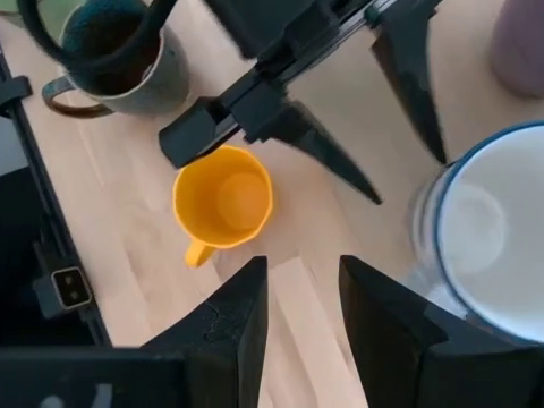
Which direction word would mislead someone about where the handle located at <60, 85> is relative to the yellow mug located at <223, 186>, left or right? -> right
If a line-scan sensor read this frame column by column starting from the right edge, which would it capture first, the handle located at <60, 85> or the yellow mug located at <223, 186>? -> the yellow mug
